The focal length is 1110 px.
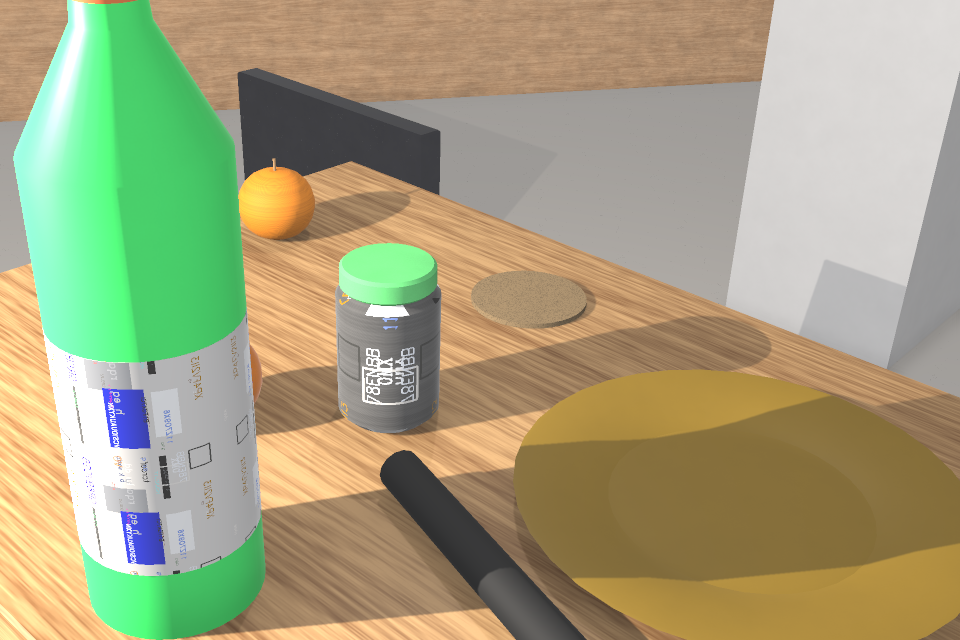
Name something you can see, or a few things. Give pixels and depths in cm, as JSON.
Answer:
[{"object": "coaster", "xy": [528, 299], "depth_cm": 85.2}]

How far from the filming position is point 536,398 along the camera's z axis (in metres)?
0.74

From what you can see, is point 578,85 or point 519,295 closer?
point 519,295

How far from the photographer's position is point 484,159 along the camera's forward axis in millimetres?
3402

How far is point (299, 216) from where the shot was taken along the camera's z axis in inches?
36.08

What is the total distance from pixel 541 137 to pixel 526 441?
9.881 feet

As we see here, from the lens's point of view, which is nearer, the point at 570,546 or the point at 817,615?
the point at 817,615

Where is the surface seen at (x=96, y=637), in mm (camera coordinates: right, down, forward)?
(-184, 153, 535)

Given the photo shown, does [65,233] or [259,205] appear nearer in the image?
[65,233]

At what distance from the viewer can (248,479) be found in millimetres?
529

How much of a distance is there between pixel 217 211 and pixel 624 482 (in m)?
0.31

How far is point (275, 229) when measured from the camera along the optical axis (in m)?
0.91

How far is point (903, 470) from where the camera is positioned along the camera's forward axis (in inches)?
25.98

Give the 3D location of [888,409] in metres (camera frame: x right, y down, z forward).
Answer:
(0.272, 0.060, 0.740)

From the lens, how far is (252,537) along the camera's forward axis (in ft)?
1.79

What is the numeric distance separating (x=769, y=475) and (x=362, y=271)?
0.27 metres

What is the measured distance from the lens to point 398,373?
2.192ft
